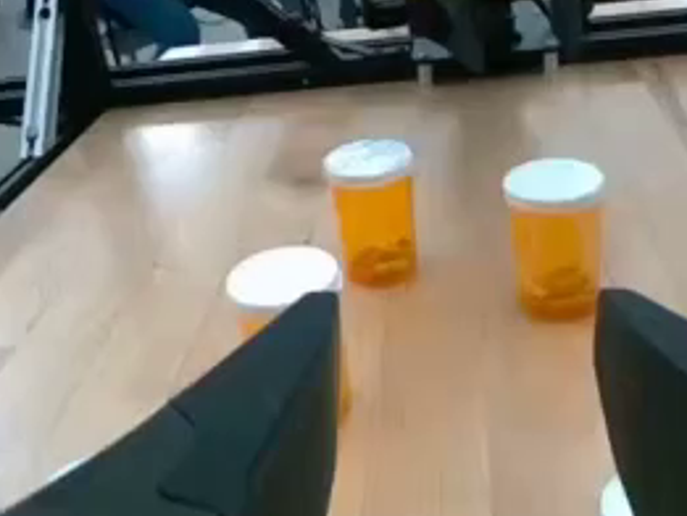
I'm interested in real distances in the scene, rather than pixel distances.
Please determine how far apart the spot at (546, 219) and the spot at (6, 269) are.
=> 32.1cm.
From the camera's point of view, is the spot at (390, 419) more than 70cm away?
=> No.
How far is the spot at (640, 132) located from the spot at (390, 419)?
=> 31.6cm.
Between the spot at (32, 96) and the spot at (361, 277), what's the distance?
=> 40.0cm.
depth from camera for the spot at (6, 269)
=> 51.7cm.
